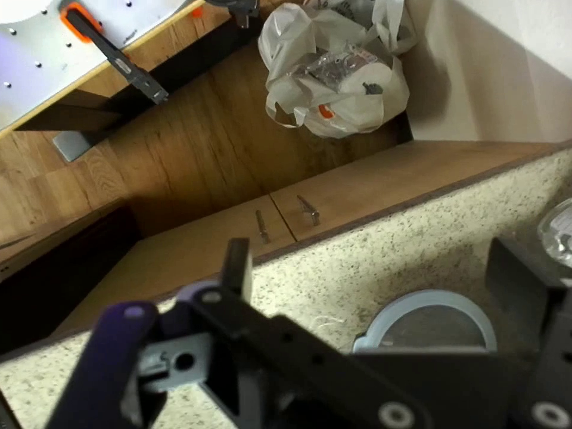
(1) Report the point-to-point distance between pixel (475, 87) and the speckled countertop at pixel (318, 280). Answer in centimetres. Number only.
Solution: 61.8
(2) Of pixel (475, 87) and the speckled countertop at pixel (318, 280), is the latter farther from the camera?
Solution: no
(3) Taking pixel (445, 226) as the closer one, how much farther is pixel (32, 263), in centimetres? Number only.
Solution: 14.1
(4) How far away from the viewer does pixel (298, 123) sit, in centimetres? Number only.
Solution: 103.0
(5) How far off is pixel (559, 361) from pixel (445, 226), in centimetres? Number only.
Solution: 50.6
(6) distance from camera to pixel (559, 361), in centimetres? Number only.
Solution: 8.3
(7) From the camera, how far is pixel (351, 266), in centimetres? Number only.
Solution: 55.8
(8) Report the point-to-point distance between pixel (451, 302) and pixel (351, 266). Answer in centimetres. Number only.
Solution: 13.8
